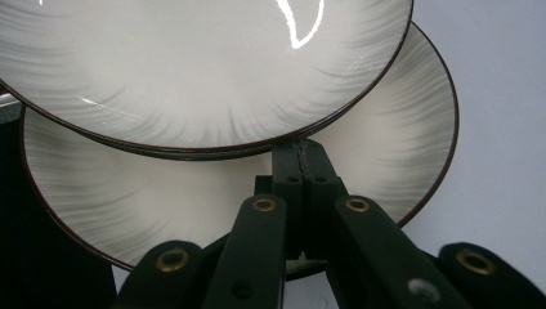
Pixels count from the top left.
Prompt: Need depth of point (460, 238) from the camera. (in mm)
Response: The camera is 118 millimetres from point (460, 238).

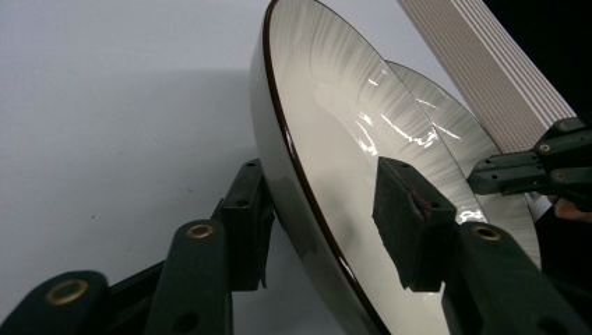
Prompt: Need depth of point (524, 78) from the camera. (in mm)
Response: The camera is 454 millimetres from point (524, 78).

